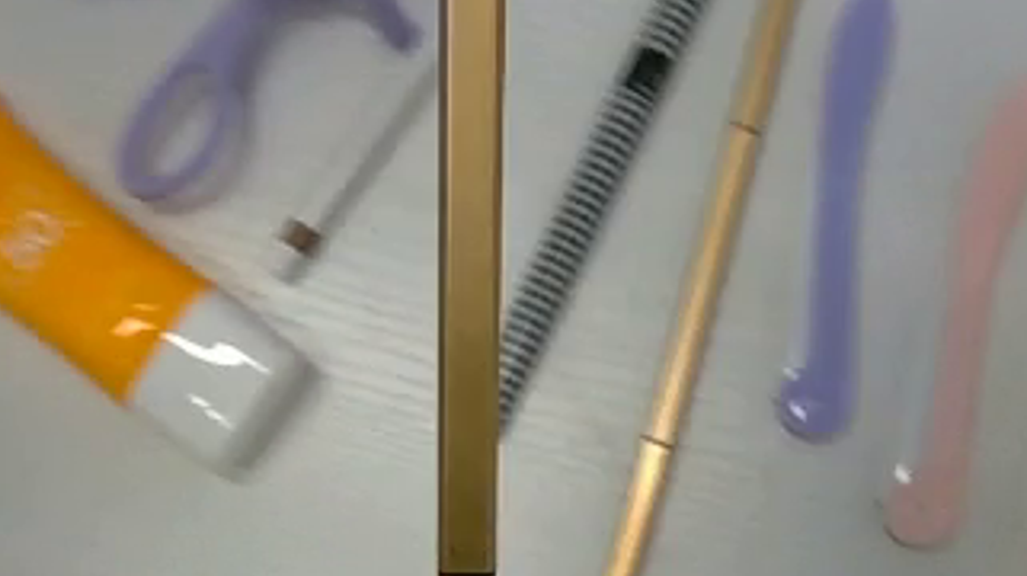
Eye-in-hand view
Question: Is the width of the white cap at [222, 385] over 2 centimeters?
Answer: Yep.

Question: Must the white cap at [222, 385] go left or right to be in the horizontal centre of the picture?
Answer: Right.

